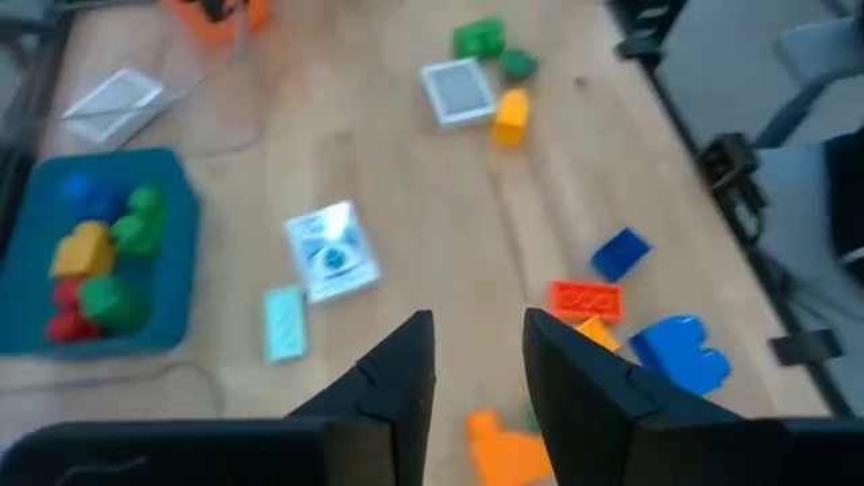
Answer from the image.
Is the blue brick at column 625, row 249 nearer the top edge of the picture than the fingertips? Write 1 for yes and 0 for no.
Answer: 1
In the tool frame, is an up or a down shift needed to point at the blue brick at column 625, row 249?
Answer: down
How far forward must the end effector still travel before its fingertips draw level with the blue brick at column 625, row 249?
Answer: 293 mm
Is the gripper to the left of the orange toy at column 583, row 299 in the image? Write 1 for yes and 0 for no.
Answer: 1
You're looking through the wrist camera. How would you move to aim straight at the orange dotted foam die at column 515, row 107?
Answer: right: 76 mm; up: 37 mm
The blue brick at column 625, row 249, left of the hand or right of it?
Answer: right
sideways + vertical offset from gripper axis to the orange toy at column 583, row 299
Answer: right: 122 mm; down: 122 mm
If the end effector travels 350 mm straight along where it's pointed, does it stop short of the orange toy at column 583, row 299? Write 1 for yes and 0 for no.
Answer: 0
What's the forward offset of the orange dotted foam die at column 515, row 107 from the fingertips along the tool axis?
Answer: 408 mm
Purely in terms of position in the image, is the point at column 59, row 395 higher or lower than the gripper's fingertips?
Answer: lower
